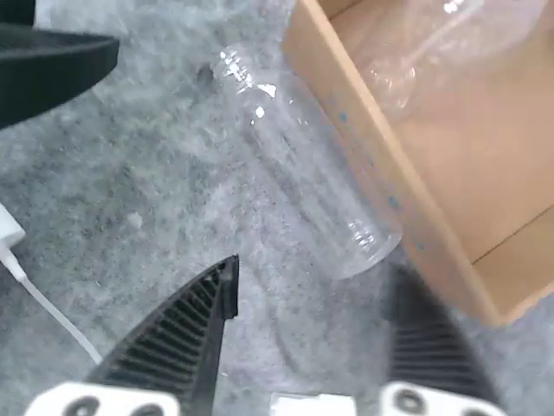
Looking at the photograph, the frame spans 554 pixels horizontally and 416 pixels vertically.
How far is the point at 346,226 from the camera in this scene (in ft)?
0.679

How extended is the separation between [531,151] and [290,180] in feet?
0.448

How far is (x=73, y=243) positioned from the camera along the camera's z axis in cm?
19.6

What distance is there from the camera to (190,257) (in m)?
0.201

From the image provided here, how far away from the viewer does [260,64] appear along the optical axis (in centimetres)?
20.1

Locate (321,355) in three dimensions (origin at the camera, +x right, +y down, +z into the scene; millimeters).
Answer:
(26, 79, 209)

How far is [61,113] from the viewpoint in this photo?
197 mm

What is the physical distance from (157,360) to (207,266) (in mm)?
112

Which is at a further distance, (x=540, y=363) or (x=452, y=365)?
(x=540, y=363)

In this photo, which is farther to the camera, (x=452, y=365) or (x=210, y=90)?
(x=210, y=90)

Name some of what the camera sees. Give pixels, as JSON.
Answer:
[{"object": "clear bottle", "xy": [303, 156]}, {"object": "cardboard box", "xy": [385, 191]}]

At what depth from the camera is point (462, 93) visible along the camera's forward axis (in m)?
0.212

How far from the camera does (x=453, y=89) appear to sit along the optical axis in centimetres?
21.1

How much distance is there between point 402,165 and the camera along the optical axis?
0.151m

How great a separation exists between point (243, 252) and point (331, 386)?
0.281 feet

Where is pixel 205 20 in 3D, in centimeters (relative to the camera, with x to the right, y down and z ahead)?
(-3.5, -9.6, 20.2)

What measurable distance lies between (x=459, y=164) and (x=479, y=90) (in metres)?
0.041
